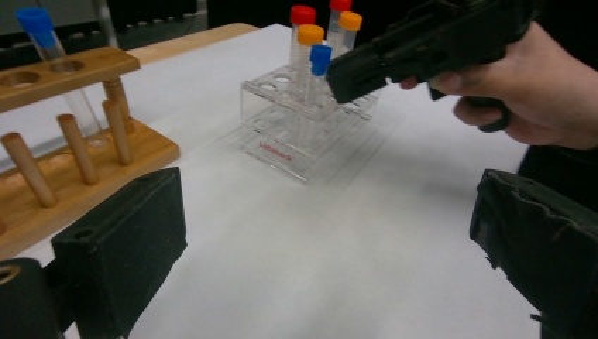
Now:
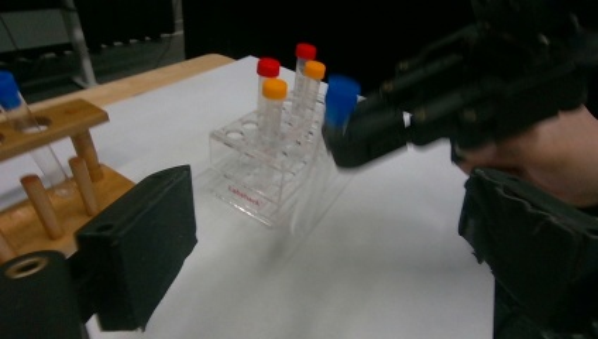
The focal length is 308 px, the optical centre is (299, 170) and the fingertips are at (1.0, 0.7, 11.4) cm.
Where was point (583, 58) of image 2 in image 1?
out of view
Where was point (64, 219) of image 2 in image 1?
[98, 167]
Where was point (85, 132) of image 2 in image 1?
[117, 79]
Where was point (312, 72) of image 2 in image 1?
[348, 23]
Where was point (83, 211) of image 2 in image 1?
[117, 160]
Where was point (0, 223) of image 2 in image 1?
[40, 167]
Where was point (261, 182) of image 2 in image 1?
[295, 136]
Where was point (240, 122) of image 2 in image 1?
[272, 75]
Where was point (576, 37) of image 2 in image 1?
out of view
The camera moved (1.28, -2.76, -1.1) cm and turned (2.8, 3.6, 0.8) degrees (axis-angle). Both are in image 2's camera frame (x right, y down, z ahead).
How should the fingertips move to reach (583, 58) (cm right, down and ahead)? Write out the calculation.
In image 1: out of view, so can't triangulate
Estimated depth ≈ 14.0 cm
Right of the camera = (x - centre x) * depth / focal length = (583 - 299) * 14.0 / 308 = 12.9 cm
Down from the camera = (y - centre y) * depth / focal length = (58 - 170) * 14.0 / 308 = -5.1 cm
From the fingertips = (right, down, depth) - fingertips = (12.9, -5.1, 14.0) - (1.0, 0.7, 11.4) = (11.9, -5.8, 2.6) cm
If I closed now, would that point be between the fingertips? no
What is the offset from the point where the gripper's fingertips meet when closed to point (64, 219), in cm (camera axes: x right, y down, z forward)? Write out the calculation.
In image 1: (98, 167)
Lens distortion: small
Without the rotation = (98, 167) rotated by (-2.8, -3.6, -0.8) degrees = (69, 185)
Disparity in y = 185 - 219 = -34 px
Pixels from centre = 185 - 170 = 15 px
Depth = (focal length * move down - pixels from centre * move ahead) / disparity = (308 * (-2.76) - 15 * (-1.1)) / (-34) = (-850.08 - (-16.5)) / (-34) = -833.58 / (-34) = 24.5 cm
Right of the camera ≈ -19.0 cm
Down from the camera ≈ 4.0 cm
From the fingertips = (right, down, depth) - fingertips = (-19.0, 4.0, 24.5) - (1.0, 0.7, 11.4) = (-20.0, 3.3, 13.1) cm
If I closed now, would that point be between the fingertips? no
